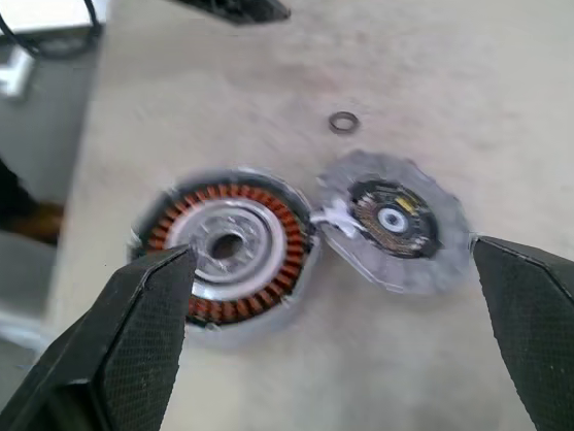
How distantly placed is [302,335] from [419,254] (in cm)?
7.0

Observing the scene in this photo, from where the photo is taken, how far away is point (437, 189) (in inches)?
8.99

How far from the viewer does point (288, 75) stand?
30.6 cm

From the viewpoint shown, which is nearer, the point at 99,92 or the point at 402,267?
the point at 402,267

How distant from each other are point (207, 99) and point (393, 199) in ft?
0.507

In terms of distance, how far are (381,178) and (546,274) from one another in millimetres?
160

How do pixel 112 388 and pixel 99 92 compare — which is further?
pixel 99 92

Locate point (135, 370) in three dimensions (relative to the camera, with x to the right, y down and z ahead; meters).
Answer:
(-0.025, 0.026, 0.068)

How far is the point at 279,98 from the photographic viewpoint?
11.49 inches

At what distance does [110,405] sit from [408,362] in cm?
15.4

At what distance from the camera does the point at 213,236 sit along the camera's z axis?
0.208 meters

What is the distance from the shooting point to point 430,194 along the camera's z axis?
0.226 metres

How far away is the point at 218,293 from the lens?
7.49 inches

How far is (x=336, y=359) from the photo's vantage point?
0.630 ft

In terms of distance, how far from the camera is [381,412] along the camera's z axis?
177 millimetres

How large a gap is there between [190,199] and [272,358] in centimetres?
9.2

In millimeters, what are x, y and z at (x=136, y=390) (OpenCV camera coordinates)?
(-25, 29, 68)

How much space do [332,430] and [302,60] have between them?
10.01 inches

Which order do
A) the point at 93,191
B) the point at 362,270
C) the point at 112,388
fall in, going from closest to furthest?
the point at 112,388 → the point at 362,270 → the point at 93,191

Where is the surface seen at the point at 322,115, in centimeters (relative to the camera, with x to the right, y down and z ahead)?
(2.4, -6.7, 28.0)

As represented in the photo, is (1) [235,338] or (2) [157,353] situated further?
(1) [235,338]

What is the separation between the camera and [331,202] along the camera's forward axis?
0.204m

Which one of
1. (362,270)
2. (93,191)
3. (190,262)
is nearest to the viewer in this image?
(190,262)
